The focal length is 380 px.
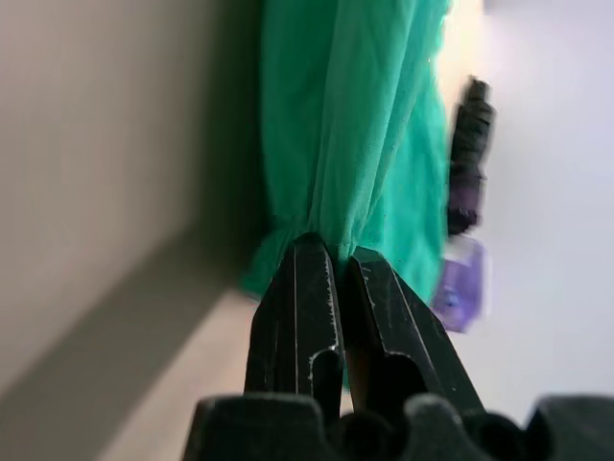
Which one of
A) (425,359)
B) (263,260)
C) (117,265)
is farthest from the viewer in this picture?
(263,260)

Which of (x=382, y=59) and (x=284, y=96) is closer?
(x=382, y=59)

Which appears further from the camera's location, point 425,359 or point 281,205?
point 281,205

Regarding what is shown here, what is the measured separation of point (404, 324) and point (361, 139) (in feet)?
0.12

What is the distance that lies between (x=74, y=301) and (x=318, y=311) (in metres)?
0.05

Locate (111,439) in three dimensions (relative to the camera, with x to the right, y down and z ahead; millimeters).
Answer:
(-44, 49, 86)

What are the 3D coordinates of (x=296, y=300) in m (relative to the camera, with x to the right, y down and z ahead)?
(-0.001, 0.012, 0.065)

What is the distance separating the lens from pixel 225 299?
11.6 cm

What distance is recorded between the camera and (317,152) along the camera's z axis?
93 millimetres

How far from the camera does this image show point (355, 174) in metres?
0.08

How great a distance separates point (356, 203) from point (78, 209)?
5.5 centimetres

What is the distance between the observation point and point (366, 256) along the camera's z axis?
0.08 m

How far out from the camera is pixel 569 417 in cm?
4.7

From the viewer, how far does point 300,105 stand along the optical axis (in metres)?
0.09

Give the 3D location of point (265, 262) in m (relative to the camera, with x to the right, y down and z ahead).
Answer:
(-0.011, 0.010, 0.108)

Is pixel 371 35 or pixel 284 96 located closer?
pixel 371 35

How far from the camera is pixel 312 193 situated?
94mm

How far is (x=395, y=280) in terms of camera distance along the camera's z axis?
0.235ft

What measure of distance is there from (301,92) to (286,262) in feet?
0.15

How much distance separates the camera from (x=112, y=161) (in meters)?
0.08

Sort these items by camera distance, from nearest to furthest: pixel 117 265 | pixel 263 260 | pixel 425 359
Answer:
pixel 425 359
pixel 117 265
pixel 263 260

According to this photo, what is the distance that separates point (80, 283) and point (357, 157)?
0.200 ft
